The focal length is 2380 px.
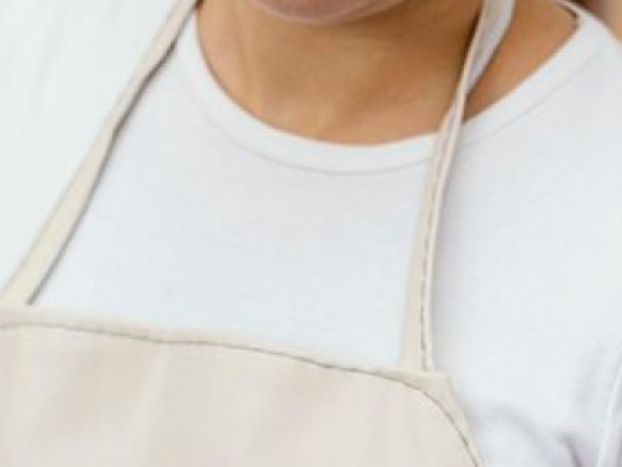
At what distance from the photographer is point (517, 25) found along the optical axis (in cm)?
116

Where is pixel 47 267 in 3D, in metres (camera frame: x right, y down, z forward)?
(-0.13, 0.02, 1.15)

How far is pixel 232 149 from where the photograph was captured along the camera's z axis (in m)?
1.16

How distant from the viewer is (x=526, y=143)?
3.66 ft

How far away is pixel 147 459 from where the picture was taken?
1093mm

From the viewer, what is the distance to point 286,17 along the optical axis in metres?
1.05

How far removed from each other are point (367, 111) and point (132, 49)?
0.46 feet

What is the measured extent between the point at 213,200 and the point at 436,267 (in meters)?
0.12

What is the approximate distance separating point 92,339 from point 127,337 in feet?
0.06

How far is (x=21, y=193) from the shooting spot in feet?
3.87

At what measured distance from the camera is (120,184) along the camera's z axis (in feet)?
3.86

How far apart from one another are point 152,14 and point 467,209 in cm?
22

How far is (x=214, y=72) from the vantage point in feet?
3.91

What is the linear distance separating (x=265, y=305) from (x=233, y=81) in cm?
13

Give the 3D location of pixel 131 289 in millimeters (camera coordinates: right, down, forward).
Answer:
(-87, 27, 1146)

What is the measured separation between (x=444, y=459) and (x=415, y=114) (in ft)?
0.59

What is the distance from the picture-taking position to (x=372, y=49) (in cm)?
114

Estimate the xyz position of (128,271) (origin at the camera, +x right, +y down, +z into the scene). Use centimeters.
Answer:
(-9, 2, 115)
